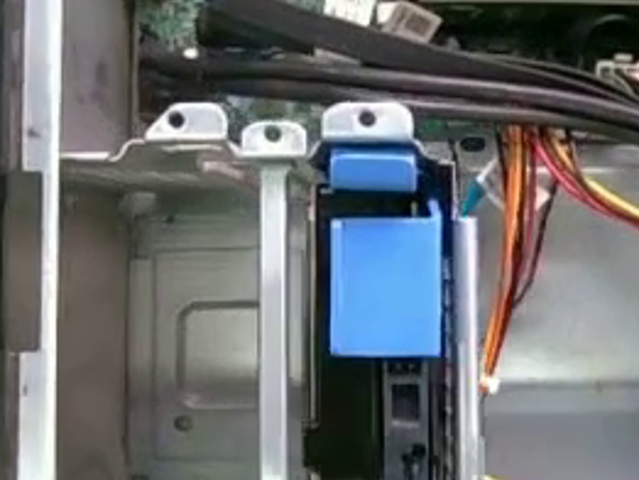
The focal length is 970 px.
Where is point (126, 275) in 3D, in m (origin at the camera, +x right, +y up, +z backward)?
(-0.064, -0.011, -0.336)

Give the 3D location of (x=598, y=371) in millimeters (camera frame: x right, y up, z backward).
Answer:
(98, -46, -336)

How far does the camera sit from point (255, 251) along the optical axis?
33.9 centimetres

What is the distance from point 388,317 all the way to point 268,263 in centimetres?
2.5

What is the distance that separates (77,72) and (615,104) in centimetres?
14.6

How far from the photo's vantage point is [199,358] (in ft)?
1.119

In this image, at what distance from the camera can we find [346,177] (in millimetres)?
182

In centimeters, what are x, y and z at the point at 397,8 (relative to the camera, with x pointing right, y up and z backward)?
(2.2, 6.4, -26.3)

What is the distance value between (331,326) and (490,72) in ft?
0.342

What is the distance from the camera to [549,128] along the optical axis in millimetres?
260

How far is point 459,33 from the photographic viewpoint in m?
0.311

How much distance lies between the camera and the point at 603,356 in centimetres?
33.6

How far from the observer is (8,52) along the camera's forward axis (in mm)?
173

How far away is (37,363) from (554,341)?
206mm

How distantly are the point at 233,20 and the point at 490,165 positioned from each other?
83 millimetres

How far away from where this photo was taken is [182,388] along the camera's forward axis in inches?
13.43

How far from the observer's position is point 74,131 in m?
0.261

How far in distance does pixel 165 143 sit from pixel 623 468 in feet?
0.725
